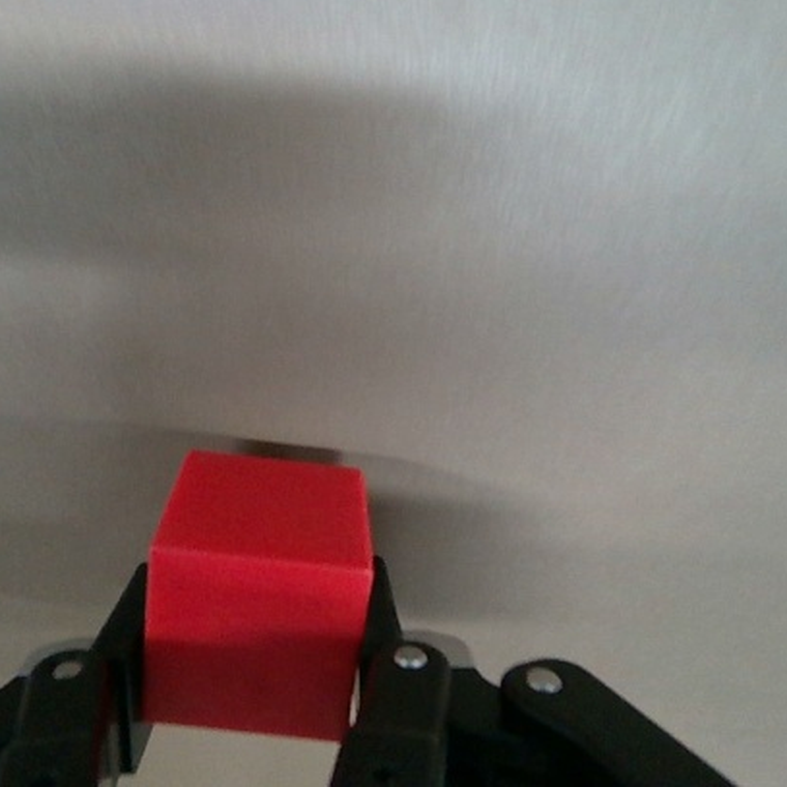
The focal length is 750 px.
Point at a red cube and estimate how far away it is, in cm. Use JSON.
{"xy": [262, 544], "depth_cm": 12.1}
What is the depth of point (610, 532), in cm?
15.2
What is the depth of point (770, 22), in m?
0.12
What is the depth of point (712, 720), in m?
0.16
